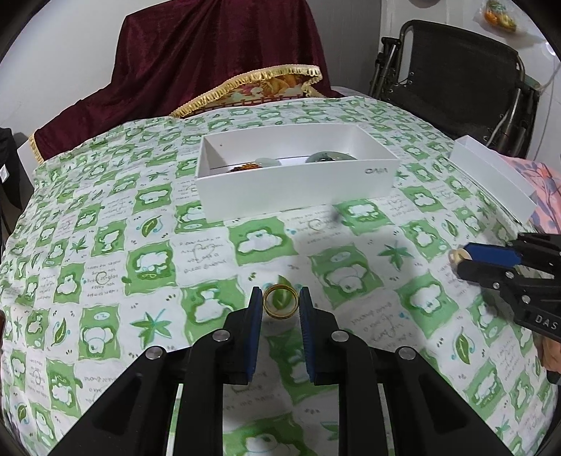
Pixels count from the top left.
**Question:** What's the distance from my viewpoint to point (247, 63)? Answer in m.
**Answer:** 0.377 meters

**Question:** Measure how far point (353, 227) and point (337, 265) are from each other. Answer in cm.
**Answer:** 4.3 centimeters

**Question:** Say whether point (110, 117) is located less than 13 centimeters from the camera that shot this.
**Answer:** no

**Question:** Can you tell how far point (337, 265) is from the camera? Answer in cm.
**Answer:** 15.5 centimeters

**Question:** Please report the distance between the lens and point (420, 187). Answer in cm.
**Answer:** 22.9 centimeters

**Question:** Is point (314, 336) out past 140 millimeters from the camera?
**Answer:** no

